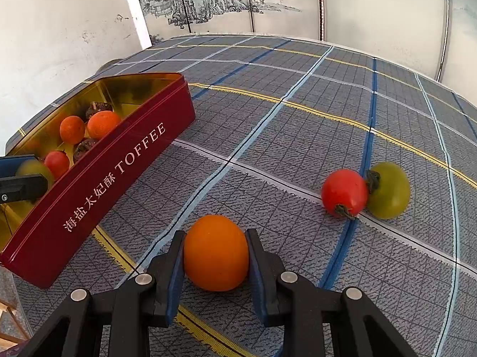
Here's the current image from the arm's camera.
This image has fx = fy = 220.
Query: The orange fruit — how wide is it in reality?
Result: Probably around 3.1 cm.
Query: Along the viewing direction, how far away is the tabletop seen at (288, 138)?
Result: Depth: 18.3 cm.
Query: Say the depth of the orange fruit.
Result: The orange fruit sits about 9.5 cm away.
